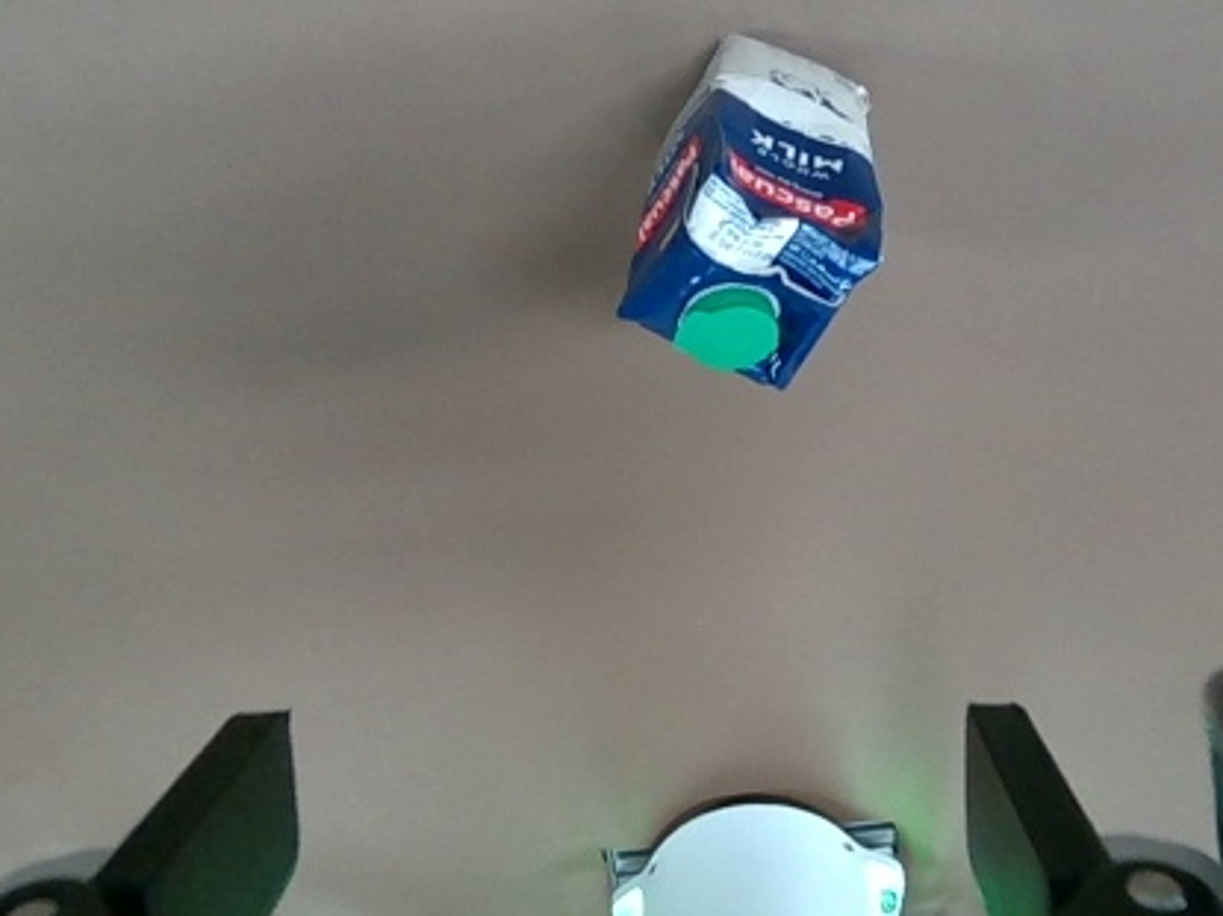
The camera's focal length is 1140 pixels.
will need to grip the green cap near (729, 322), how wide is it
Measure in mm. 32mm.
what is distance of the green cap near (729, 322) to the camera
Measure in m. 0.372m.
